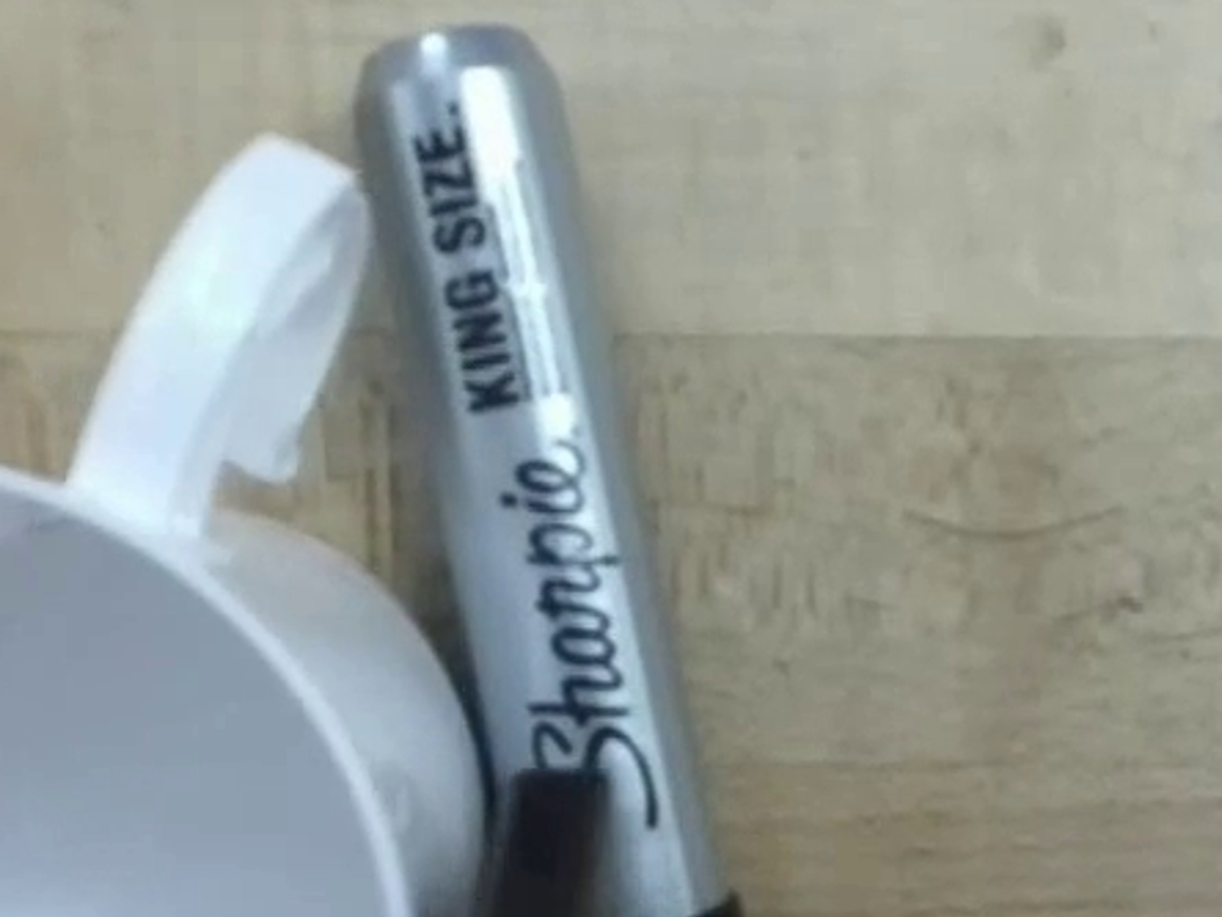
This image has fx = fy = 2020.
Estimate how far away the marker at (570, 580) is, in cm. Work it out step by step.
Actual size ≈ 2.0 cm
Endpoints: (452, 607), (654, 562)
Apparent size = √((654 − 452)² + (607 − 562)²) = 207 px
Depth = focal length × actual size / apparent size = 2020 × 2.0 / 207 = 19.5 cm
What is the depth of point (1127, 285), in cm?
21.7
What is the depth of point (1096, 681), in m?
0.220
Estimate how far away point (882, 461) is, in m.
0.217
